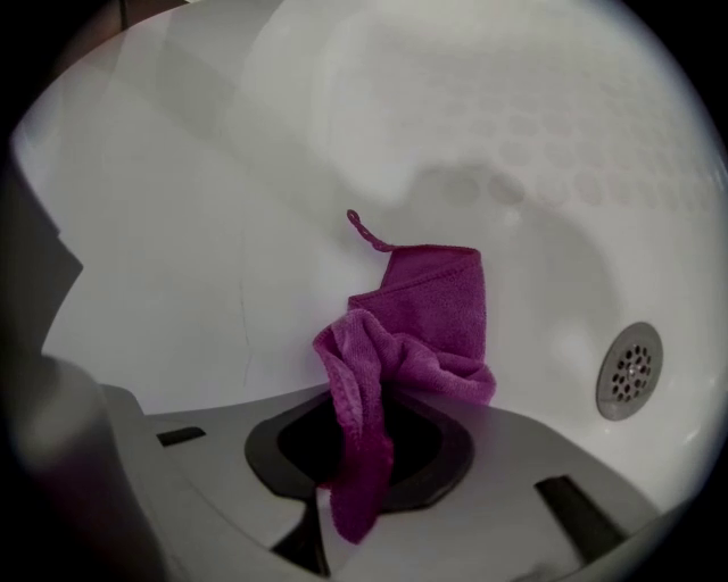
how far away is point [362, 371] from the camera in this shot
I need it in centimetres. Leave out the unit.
9.1
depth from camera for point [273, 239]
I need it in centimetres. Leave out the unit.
12.5
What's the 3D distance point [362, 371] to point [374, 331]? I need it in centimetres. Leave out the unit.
2.4
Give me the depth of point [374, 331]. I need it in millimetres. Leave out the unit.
99
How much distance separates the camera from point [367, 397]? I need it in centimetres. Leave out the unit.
8.8
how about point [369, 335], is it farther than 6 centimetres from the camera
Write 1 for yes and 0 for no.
1
